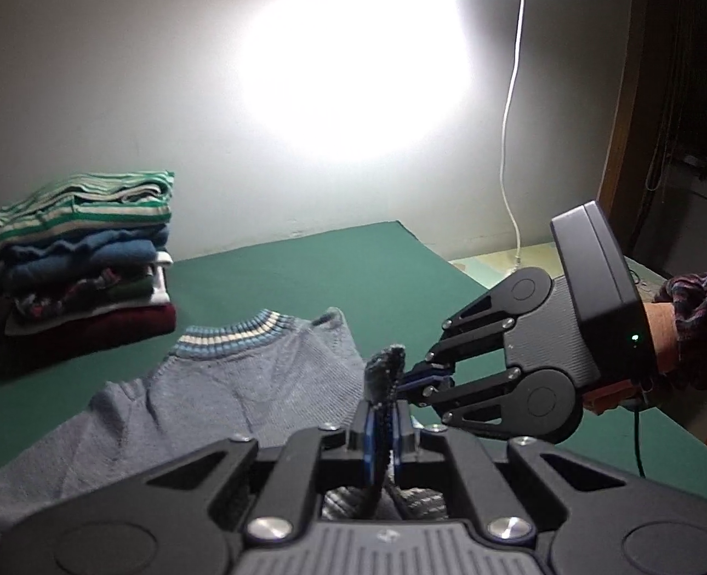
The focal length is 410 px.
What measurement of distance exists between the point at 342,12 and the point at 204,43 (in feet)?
0.85

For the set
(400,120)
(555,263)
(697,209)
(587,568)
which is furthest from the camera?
(697,209)

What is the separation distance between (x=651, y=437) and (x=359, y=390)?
0.35 metres

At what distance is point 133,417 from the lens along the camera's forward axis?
0.37 m

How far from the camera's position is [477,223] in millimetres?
1053

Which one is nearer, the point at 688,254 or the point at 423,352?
the point at 423,352

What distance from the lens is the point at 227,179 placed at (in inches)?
27.52

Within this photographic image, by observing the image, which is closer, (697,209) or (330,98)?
(330,98)

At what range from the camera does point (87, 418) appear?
1.188 feet

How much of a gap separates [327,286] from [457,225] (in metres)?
0.51

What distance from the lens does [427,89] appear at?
802 mm

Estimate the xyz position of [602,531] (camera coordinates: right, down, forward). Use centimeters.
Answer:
(4.0, 4.0, 4.8)

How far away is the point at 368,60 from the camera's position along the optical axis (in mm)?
711

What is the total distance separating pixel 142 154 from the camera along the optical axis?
1.969ft

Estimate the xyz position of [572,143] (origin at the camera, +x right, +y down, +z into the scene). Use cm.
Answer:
(68.2, -46.8, 110.8)

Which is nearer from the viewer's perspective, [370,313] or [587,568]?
[587,568]

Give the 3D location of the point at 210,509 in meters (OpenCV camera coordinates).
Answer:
(-0.026, 0.039, 0.062)

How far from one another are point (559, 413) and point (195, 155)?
0.67 metres

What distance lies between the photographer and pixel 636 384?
0.628 ft

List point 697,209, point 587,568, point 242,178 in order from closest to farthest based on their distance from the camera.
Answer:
point 587,568, point 242,178, point 697,209

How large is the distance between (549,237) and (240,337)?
1.13m

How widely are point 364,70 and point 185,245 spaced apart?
472mm

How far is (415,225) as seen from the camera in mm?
959
